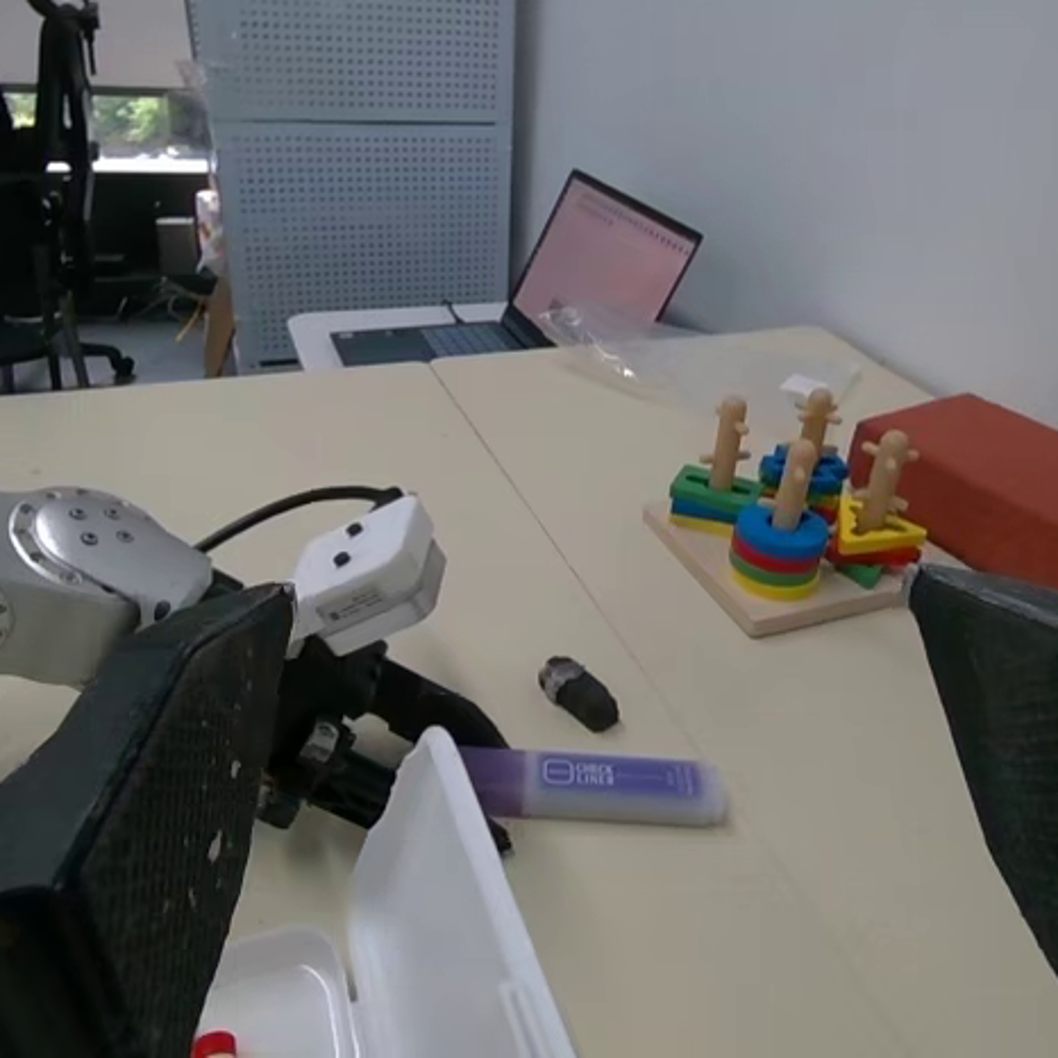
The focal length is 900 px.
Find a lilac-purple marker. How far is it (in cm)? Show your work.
Position in the image: (516, 784)
Edges: (591, 819), (595, 755)
Apparent size = √((595 − 591)² + (819 − 755)²) = 64 px
True size ≈ 2.4 cm
Depth = focal length × true size / apparent size = 900 × 2.4 / 64 = 33.8 cm
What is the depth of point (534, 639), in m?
0.448
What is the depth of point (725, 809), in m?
0.353
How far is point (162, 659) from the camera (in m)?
0.074
